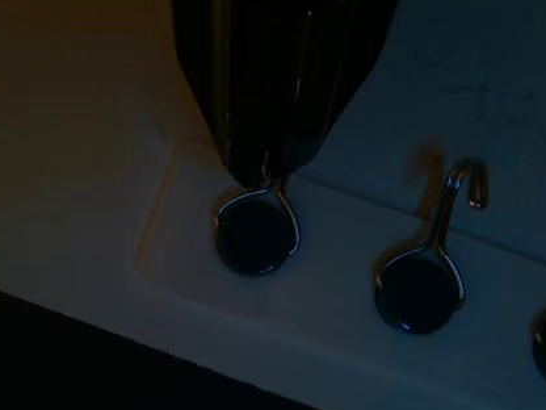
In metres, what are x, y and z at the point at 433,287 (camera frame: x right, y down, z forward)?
(0.037, 0.019, 0.124)

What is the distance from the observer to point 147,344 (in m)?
0.122

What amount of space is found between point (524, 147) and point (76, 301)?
116 millimetres

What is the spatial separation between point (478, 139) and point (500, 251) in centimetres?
2.8

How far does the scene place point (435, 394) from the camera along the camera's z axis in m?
0.125

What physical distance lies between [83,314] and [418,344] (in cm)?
8.1

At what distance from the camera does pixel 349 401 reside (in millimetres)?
125

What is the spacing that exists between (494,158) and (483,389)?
5.6 centimetres

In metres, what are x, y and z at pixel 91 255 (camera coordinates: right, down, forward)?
(-0.044, 0.012, 0.120)

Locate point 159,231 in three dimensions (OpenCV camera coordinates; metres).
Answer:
(-0.027, 0.006, 0.120)

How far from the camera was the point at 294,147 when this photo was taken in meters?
0.083

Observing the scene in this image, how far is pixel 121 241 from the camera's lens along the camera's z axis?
12.0 cm

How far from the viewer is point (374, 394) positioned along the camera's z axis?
0.125 metres

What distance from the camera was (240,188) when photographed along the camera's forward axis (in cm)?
12.2

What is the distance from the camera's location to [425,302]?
0.124 metres

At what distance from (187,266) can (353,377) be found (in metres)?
0.048

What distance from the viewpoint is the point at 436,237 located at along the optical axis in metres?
0.127
